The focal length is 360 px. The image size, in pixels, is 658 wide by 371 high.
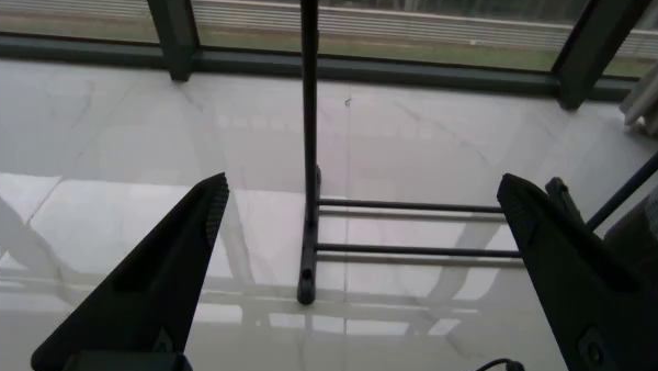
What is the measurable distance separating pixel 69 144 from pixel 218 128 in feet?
1.47

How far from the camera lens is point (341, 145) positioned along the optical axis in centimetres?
116.8

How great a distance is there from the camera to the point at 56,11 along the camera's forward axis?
1345mm

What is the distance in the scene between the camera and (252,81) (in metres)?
1.38

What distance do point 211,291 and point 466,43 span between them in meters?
1.26

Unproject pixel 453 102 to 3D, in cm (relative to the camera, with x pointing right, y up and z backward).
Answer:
(47.6, 31.7, -136.4)

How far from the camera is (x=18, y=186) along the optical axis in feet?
3.21

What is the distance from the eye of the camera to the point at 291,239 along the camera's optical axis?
0.91m

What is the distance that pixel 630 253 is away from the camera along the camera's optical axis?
31.55 inches

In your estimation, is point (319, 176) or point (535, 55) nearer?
point (319, 176)

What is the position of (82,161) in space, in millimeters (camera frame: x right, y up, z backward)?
(-730, 70, -1054)

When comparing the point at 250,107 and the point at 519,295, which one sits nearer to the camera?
the point at 519,295

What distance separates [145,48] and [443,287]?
1382 millimetres

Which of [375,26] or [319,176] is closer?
[319,176]

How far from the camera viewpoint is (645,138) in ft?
4.19

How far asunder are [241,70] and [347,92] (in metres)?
0.42

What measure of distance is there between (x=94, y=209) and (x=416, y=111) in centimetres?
106.6

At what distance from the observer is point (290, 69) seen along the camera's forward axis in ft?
4.56

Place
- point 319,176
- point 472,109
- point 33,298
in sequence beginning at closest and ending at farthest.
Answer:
1. point 33,298
2. point 319,176
3. point 472,109

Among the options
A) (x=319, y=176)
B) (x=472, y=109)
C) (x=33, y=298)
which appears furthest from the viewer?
(x=472, y=109)

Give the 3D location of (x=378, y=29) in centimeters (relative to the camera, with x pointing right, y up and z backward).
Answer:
(18.8, 59.2, -135.4)

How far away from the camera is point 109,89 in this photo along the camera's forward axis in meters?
1.30

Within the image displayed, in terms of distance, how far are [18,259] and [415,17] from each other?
140.3 cm
